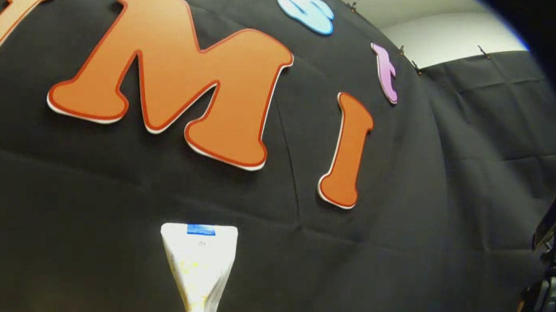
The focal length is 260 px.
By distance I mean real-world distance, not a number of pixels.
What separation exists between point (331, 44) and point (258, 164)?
1.637ft

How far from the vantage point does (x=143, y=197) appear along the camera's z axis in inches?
13.36

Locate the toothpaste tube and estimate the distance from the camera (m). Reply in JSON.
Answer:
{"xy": [200, 260], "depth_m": 0.124}

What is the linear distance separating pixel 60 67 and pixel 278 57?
0.417 metres

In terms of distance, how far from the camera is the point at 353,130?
677 mm

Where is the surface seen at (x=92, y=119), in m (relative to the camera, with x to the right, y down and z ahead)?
(-0.251, -0.074, 0.288)

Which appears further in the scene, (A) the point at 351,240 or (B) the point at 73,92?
(A) the point at 351,240

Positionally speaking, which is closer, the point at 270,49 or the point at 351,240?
the point at 270,49

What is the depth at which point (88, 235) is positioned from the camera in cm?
27.6

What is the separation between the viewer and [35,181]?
0.759 ft

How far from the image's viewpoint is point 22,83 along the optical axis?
0.219 meters

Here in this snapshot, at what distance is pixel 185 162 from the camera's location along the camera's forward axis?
38.6 cm

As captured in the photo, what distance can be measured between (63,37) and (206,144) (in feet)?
1.074

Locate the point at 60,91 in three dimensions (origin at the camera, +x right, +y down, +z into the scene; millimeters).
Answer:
(-290, -131, 258)

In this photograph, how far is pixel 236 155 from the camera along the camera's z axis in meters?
0.443

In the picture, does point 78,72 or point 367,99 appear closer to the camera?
point 78,72

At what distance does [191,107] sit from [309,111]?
278 mm

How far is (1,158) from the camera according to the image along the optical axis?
0.644 feet
